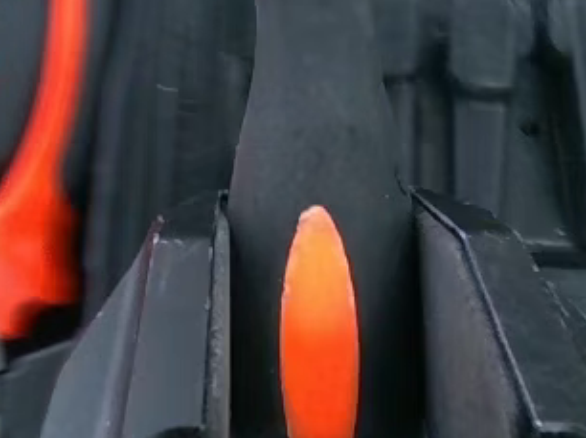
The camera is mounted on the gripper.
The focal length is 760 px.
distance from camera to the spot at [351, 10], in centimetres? about 9.0 centimetres
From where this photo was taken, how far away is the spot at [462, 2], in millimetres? about 144 millimetres
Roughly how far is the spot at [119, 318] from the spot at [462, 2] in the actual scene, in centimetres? about 10.2 centimetres
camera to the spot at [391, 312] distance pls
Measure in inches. about 3.3 inches
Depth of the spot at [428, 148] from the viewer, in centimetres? about 14.4 centimetres
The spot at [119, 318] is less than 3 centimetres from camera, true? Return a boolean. false
